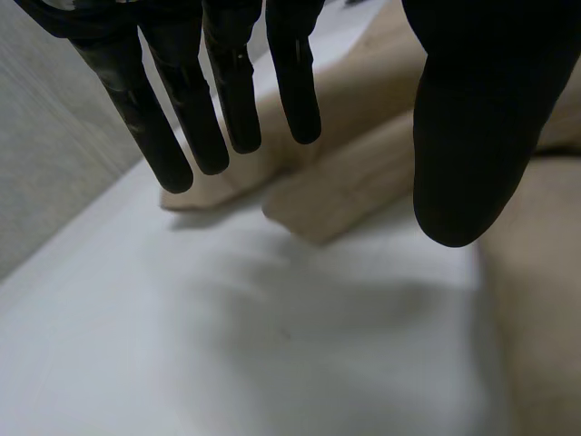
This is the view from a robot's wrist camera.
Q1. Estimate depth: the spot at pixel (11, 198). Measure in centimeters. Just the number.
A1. 49.8

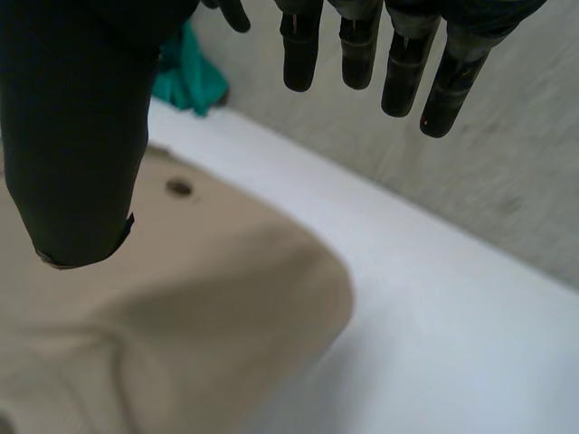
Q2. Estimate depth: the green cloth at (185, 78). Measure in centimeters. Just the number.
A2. 76.2

